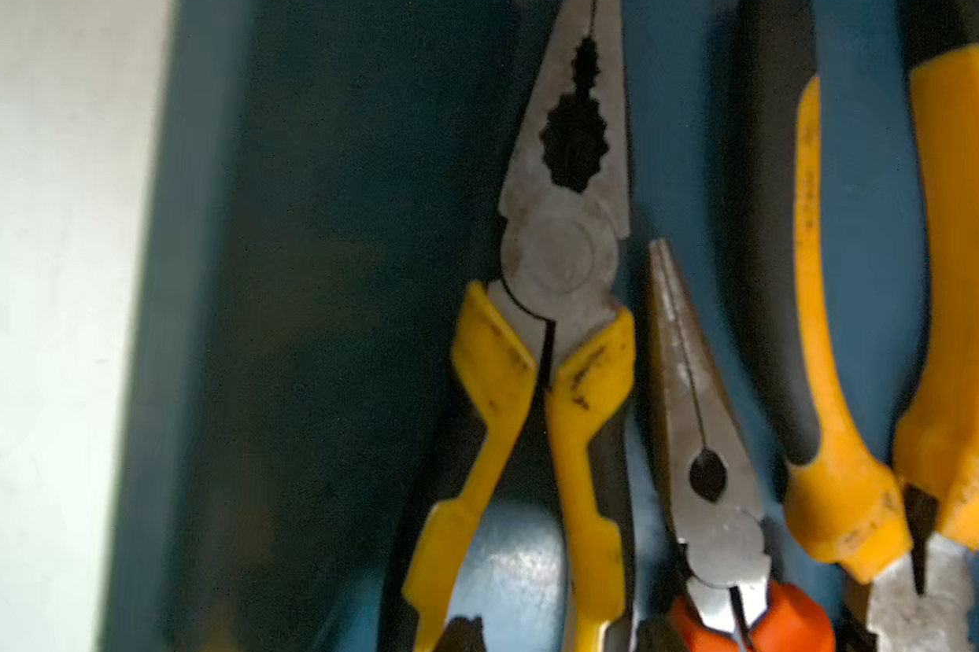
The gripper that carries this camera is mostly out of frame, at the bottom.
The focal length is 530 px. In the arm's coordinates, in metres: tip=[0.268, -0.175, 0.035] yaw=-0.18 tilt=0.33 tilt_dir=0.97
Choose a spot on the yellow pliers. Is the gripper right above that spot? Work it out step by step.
Yellow pliers: at (545, 329)
Where the gripper would land: (553, 592)
Gap right in the image ≈ -0.003 m
Gap up in the image ≈ 0.053 m
Image right, in the arm's axes = (cos(yaw), sin(yaw)) = (cos(-0.18), sin(-0.18)) = (0.984, -0.179)
Image up, in the arm's axes = (-sin(yaw), cos(yaw)) = (0.179, 0.984)
Move = gap right * image right + gap up * image up = -0.003 * (0.984, -0.179) + 0.053 * (0.179, 0.984) = (0.007, 0.053) m
New position = tip + move = (0.268, -0.175) + (0.007, 0.053) = (0.275, -0.122) m
Distance to move = sqrt(0.007^2 + 0.053^2) = 0.053 m
Lined up (within 0.02 m)? 0.053 >= 0.02, so no
